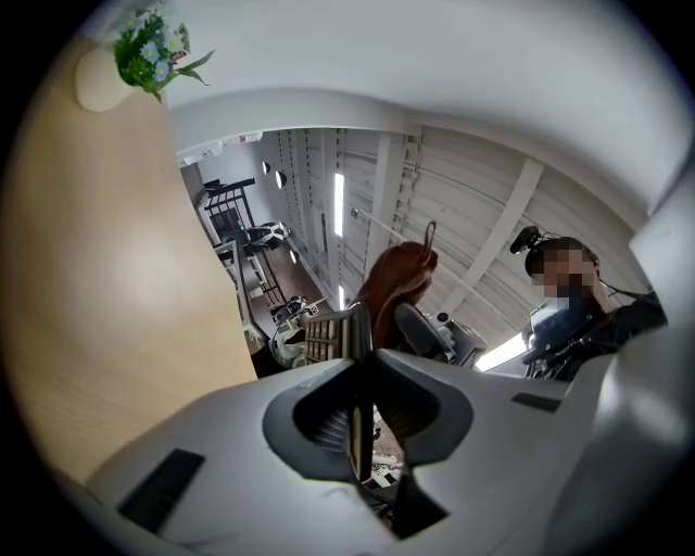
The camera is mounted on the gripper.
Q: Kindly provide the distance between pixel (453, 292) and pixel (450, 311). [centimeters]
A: approx 32.0 cm
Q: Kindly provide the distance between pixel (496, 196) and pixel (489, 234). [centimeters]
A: approx 42.1 cm
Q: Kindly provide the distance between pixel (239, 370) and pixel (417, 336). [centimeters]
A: approx 56.6 cm
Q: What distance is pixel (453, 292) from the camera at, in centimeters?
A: It's about 198.2 cm away.
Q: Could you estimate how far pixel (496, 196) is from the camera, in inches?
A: Around 51.0 in.
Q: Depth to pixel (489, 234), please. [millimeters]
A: Roughly 1521 mm.
